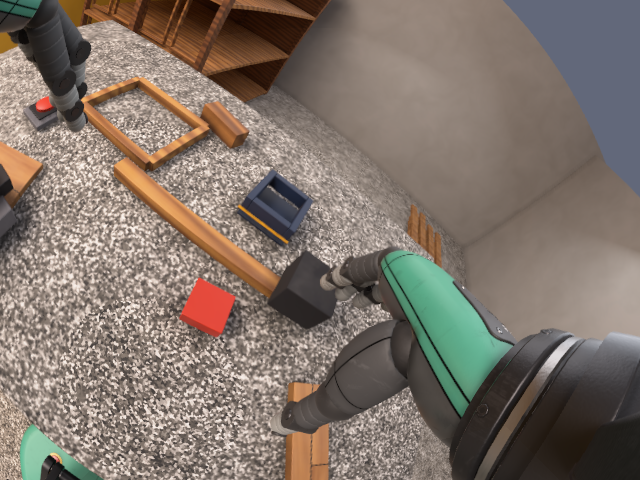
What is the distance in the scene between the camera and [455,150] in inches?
101.79

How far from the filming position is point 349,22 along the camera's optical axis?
2.048m

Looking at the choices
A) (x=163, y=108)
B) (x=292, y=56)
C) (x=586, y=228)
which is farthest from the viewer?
(x=292, y=56)

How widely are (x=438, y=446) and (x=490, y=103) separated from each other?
3090 millimetres

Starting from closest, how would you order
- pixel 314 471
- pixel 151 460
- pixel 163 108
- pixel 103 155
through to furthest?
pixel 151 460
pixel 314 471
pixel 103 155
pixel 163 108

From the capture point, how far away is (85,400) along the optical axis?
225 millimetres

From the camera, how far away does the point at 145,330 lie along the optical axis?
1.103 feet

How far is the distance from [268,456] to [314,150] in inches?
93.40

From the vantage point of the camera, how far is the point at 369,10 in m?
1.911

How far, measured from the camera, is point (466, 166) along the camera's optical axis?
8.699 ft

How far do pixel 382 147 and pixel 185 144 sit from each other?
265.6 cm

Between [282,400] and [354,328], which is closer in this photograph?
[282,400]

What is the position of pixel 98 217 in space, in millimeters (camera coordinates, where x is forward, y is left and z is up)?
(364, 391, 40)

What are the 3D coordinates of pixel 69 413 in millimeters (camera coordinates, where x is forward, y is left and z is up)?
(198, 343, -237)

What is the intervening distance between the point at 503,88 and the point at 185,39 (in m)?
2.829

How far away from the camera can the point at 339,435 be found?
41.6cm

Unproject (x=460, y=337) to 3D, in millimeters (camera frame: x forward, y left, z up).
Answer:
(72, -43, -30)

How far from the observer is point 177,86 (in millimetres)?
646

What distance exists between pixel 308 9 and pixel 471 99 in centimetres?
178.8

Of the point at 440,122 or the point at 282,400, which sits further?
the point at 440,122

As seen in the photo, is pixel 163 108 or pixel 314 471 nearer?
pixel 314 471

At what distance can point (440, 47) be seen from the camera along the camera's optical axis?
6.401 ft

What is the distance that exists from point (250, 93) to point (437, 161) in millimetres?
2092
